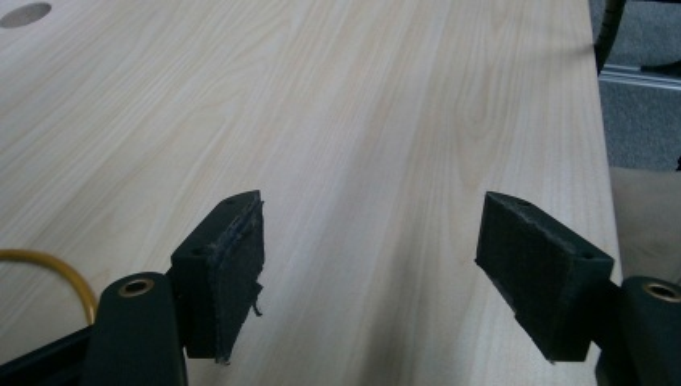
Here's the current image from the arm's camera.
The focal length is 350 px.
Q1. depth from camera for point (527, 195)
I need it in inches. No need to be exact. Reply in plain English.
A1. I'd say 7 inches.

Q2. Guess how far point (208, 76) is from the lens. I need it in inches. No need to be exact. Reply in plain English.
A2. It's roughly 10 inches from the lens.

Q3. Report the depth value at point (197, 139). I need it in inches. No need to be exact. Reply in plain English.
A3. That's 9 inches.

Q4. How far apart, point to point, are point (433, 37) and point (527, 195)? I need it in inches. No need to be exact. Reply in plain English.
A4. Just about 6 inches.

Q5. What's the distance from my viewpoint to point (557, 364)? I need it in inches. No need to be exact. Reply in plain English.
A5. Around 5 inches.

Q6. When you look at this picture and think about how far things are from the camera, which would you say is nearer, point (448, 113) or point (565, 36)? Reply in plain English.
A6. The closer one is point (448, 113).

Q7. What's the camera's distance to point (433, 37)? I need it in inches. No need to be exact. Reply in plain English.
A7. The depth is 11 inches.

Q8. What's the spatial distance between point (565, 36) and point (448, 113)? I need it in inches. No need to be exact. Reply in plain English.
A8. roughly 5 inches

